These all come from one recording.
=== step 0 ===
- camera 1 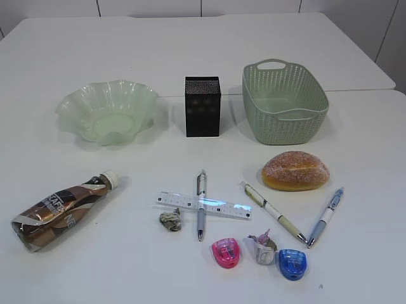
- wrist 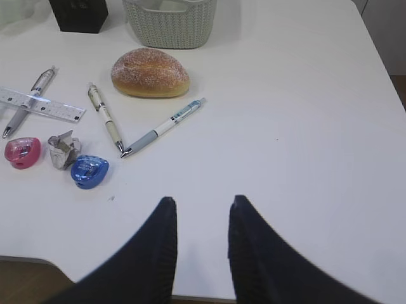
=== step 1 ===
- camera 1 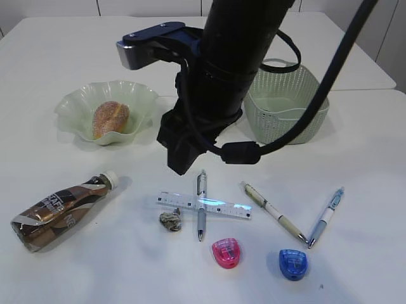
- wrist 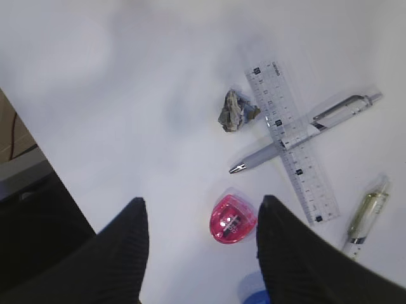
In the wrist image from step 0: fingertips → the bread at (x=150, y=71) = 33.0 cm
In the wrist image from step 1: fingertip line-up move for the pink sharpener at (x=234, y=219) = right 3.2 cm, then down 11.0 cm
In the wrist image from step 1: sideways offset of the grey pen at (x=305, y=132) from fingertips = right 9.7 cm
